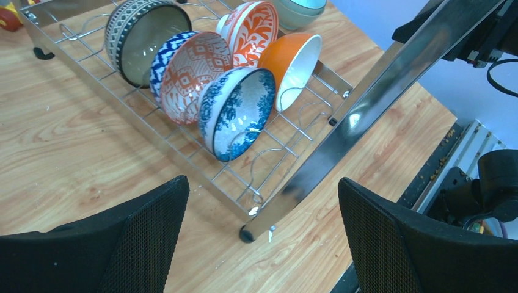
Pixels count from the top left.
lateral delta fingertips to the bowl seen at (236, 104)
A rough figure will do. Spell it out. Left thirty-six millimetres.
